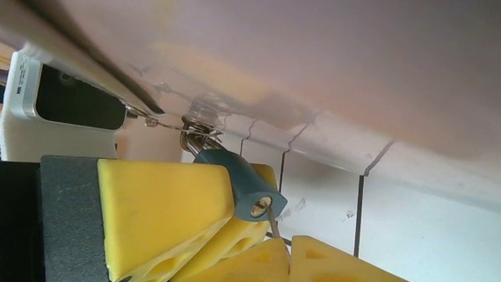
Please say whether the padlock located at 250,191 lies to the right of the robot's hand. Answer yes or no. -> No.
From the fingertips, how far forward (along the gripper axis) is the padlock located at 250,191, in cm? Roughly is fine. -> 2 cm along the approach axis.
